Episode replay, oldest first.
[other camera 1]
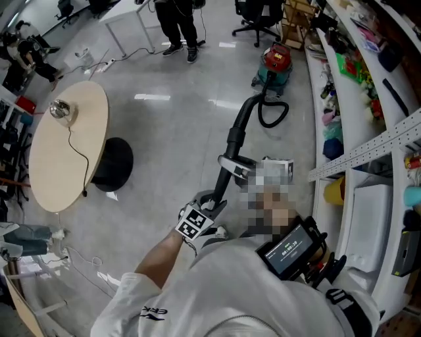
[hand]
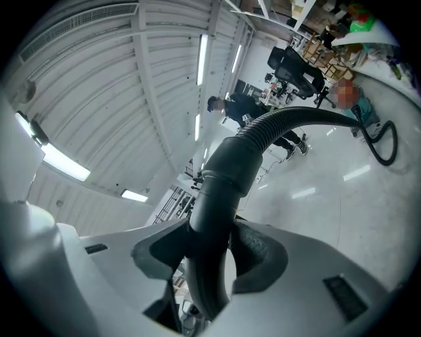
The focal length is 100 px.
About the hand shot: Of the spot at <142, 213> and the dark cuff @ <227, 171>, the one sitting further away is the spot at <142, 213>.
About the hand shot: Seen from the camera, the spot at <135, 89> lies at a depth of 118cm.
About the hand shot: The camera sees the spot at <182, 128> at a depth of 331cm.
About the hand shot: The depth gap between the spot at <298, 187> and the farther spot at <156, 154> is 175cm.
